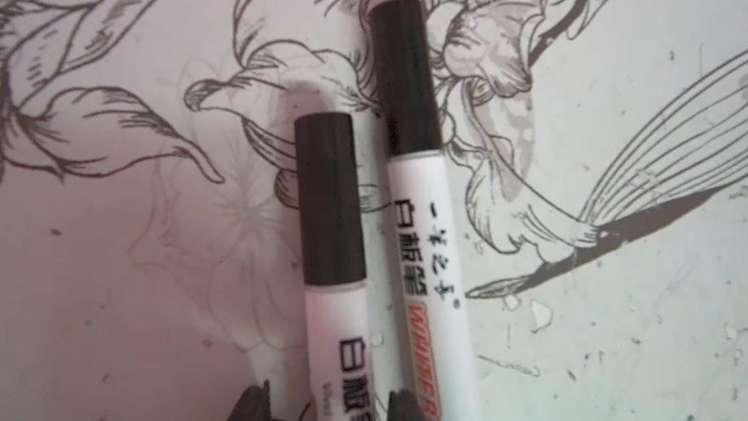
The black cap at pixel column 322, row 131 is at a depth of 0.10 m.
